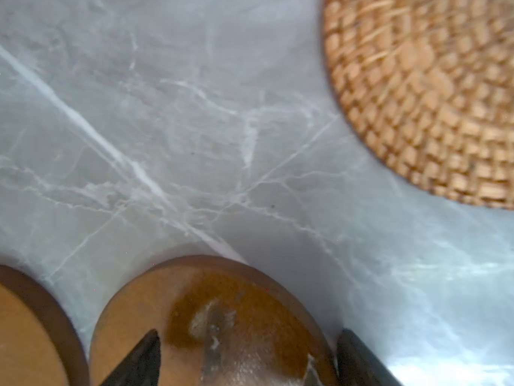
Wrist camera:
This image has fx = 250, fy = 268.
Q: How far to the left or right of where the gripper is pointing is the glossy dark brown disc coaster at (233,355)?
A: 0.5 cm to the left
